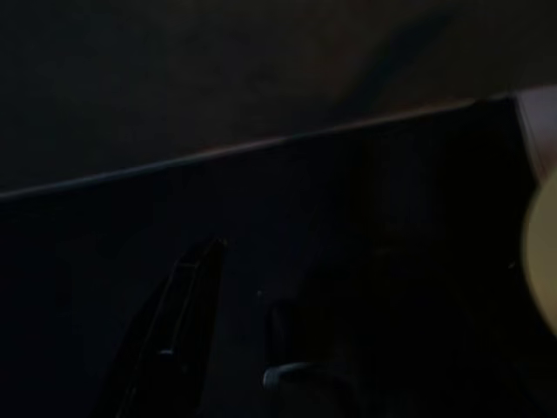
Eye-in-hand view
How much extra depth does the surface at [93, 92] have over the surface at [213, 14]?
7.0cm
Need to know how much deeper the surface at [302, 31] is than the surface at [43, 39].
6.3cm
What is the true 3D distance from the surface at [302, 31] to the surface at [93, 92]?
21.9cm
